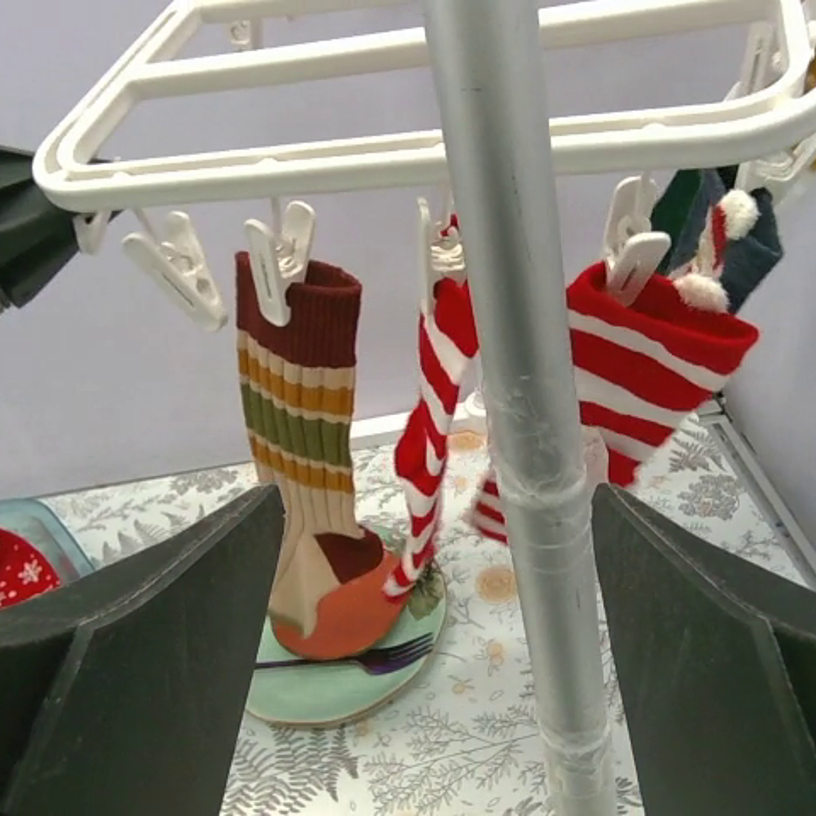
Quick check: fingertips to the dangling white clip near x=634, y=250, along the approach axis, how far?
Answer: 12.0 cm
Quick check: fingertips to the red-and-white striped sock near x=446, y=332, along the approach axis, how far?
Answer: 12.4 cm
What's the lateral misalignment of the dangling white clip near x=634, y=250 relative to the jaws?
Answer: Right 7.1 cm
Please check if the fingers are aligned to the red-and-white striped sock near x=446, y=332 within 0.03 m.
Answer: No
